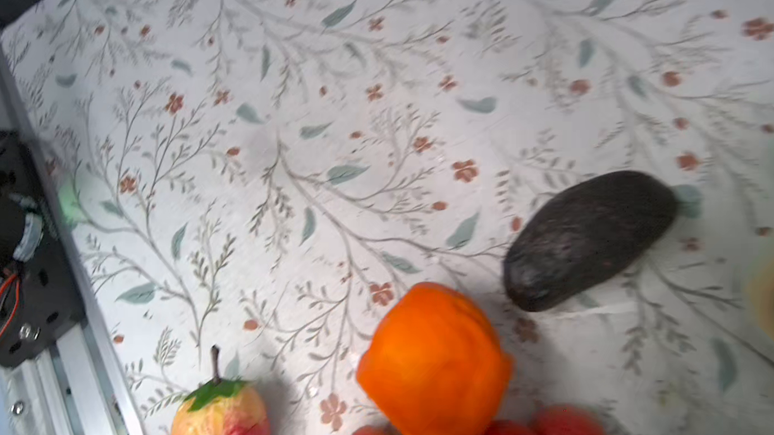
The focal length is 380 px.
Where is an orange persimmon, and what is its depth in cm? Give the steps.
Location: (434, 369)
Edge pixels: (377, 327), (495, 411)
Size in the image = sqrt((495 - 377)^2 + (411 - 327)^2) = 145 px
Physical size: about 6.1 cm
Depth = focal length * physical size / size in the image = 380 * 6.1 / 145 = 16.0 cm
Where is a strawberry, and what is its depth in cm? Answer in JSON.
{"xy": [568, 425], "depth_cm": 17.5}
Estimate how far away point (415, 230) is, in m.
0.25
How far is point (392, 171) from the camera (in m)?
0.27
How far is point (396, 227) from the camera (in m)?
0.25
